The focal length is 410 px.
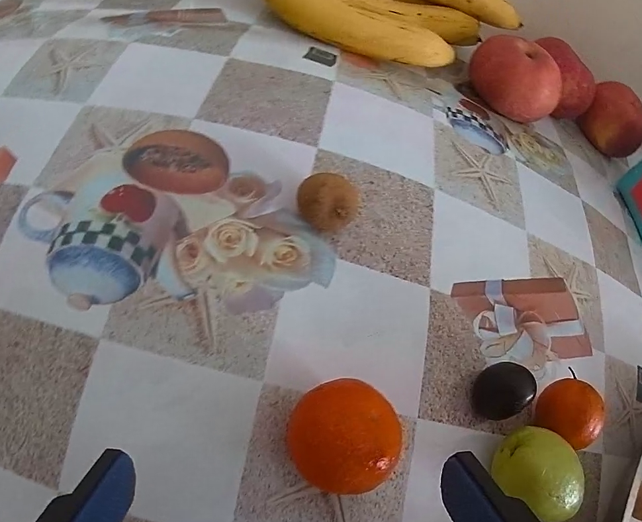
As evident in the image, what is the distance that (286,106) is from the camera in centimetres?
21.8

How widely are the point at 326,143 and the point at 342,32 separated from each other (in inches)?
4.12

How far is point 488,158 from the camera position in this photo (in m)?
0.247

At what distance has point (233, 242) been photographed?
0.562 feet

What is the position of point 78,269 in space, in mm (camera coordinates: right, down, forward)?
(-100, 0, 148)

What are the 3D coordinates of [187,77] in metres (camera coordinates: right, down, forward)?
(-0.074, -0.111, 0.214)

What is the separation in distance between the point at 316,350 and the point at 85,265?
0.103m

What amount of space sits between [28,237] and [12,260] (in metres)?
0.012

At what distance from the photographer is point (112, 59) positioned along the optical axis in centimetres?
21.1

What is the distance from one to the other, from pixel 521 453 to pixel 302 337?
0.101 m

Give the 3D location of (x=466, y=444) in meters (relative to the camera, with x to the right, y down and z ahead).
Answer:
(0.066, 0.077, 0.157)

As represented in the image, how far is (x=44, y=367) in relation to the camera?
126 mm

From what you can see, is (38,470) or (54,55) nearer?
(38,470)

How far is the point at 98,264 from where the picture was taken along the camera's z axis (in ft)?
0.497

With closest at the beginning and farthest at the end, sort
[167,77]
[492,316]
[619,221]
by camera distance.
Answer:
[492,316], [167,77], [619,221]

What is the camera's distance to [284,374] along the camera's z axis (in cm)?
15.1

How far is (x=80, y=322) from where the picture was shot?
13.9cm

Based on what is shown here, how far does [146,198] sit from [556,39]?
37.1 cm

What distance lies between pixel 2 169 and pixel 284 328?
0.168 meters

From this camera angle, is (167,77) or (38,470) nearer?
(38,470)

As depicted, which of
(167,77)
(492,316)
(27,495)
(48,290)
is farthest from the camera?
(167,77)

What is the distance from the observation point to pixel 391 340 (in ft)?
0.557
